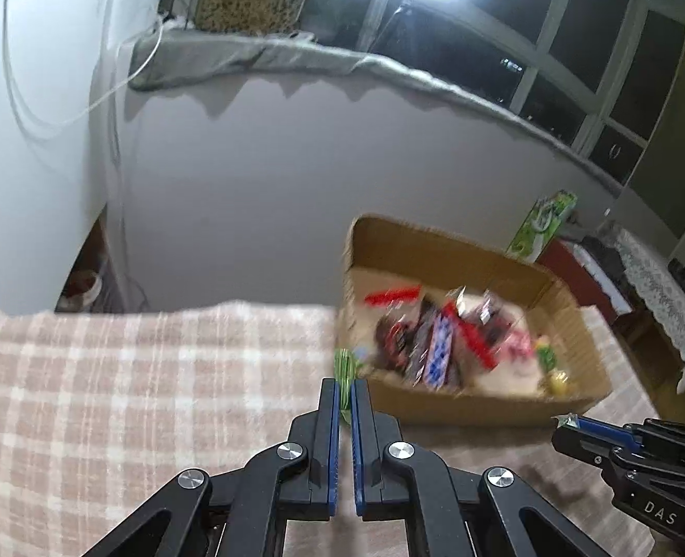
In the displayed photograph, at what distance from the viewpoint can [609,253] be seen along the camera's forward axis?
0.90 meters

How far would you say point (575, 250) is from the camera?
79.6 cm

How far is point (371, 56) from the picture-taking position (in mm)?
477

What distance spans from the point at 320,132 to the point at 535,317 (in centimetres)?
48.1

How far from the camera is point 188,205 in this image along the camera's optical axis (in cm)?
59.0

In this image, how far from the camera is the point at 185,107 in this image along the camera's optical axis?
45.7 centimetres

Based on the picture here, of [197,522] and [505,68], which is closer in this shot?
[197,522]

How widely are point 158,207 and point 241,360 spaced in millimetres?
511

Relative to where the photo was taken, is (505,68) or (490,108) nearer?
(490,108)

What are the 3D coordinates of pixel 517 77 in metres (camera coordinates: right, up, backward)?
(0.897, 1.072, -1.242)

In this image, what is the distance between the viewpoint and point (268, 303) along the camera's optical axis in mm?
836

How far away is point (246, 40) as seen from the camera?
1.340 ft

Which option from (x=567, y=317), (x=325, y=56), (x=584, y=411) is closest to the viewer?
(x=584, y=411)

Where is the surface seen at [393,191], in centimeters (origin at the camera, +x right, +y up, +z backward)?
(11.5, 19.6, -69.8)

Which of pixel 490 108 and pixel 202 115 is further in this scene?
pixel 490 108

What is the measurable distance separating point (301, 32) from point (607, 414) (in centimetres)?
110.1

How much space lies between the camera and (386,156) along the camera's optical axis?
2.076 feet

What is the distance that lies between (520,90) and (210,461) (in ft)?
6.17

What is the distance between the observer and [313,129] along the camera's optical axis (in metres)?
0.56

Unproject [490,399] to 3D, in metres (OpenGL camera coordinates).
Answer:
(0.091, -0.073, -0.171)

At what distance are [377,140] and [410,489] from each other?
634mm

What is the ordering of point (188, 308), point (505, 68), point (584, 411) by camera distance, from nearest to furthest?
point (584, 411) < point (188, 308) < point (505, 68)

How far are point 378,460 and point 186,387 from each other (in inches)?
6.41
